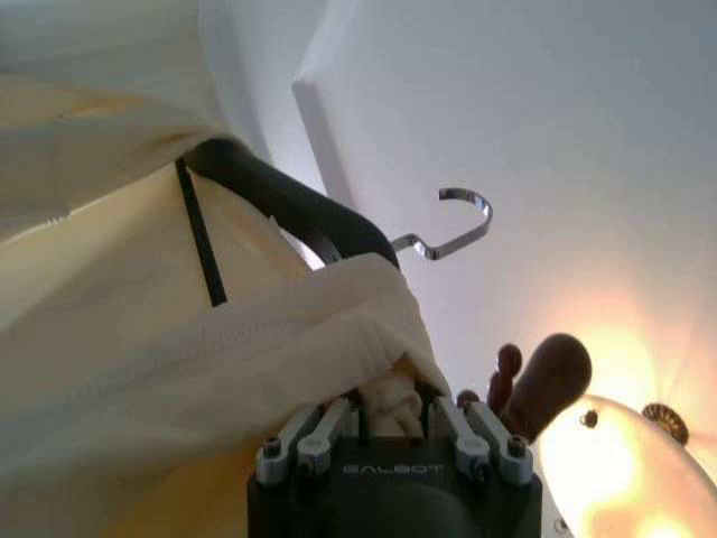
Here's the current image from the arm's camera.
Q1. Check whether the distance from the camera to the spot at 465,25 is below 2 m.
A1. yes

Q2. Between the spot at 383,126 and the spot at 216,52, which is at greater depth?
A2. the spot at 216,52

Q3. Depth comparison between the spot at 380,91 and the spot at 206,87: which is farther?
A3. the spot at 206,87

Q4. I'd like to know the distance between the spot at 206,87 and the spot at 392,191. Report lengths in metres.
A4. 2.26 m

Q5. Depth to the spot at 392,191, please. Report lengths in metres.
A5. 2.30 m

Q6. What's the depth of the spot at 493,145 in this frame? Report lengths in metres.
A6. 1.70 m

